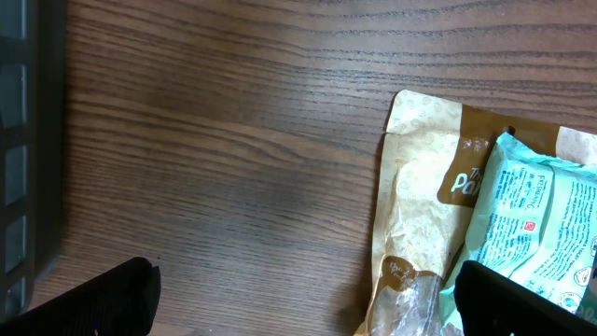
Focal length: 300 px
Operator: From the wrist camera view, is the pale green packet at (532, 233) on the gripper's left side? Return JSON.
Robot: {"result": false}
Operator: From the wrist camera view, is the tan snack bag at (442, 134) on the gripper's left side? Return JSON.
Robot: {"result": false}
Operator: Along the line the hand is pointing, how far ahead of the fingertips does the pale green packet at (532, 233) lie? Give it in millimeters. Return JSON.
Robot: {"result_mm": 70}
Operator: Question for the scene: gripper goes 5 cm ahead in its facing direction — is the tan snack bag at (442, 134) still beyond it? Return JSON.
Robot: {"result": true}
